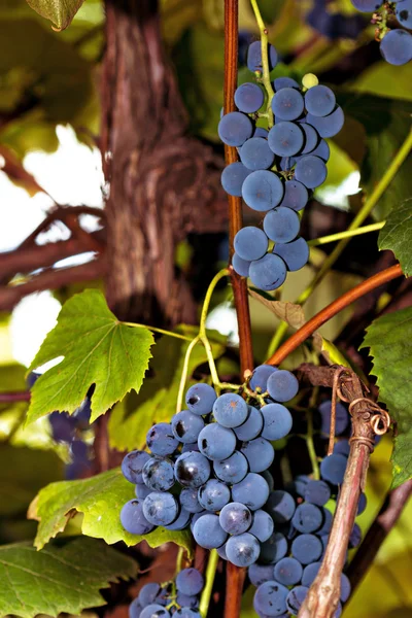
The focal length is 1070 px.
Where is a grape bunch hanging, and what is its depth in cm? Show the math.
Position in the image: (276, 167)
Edge pixels: (266, 288), (272, 45)
Apparent span = √((272 - 266)² + (288 - 45)²) = 243 px
Real span ≈ 9.8 cm
Depth = focal length × real span / apparent span = 1070 × 9.8 / 243 = 43.2 cm
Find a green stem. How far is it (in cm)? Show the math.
Position in the image: (345, 234)
Edge pixels: (308, 244), (385, 222)
Apparent span = √((385 - 308)² + (244 - 222)²) = 80 px
Real span ≈ 3.6 cm
Depth = focal length × real span / apparent span = 1070 × 3.6 / 80 = 48.1 cm
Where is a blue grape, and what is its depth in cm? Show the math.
Position in the image: (262, 191)
Edge pixels: (250, 207), (274, 174)
Apparent span = √((274 - 250)² + (207 - 174)²) = 41 px
Real span ≈ 1.6 cm
Depth = focal length × real span / apparent span = 1070 × 1.6 / 41 = 41.8 cm
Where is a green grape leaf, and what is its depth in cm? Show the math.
Position in the image: (94, 511)
Edge pixels: (34, 501), (189, 531)
Apparent span = √((189 - 34)² + (531 - 501)²) = 158 px
Real span ≈ 7.1 cm
Depth = focal length × real span / apparent span = 1070 × 7.1 / 158 = 48.1 cm
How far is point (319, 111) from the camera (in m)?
0.43
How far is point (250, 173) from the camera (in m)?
0.43
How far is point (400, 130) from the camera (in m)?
0.63
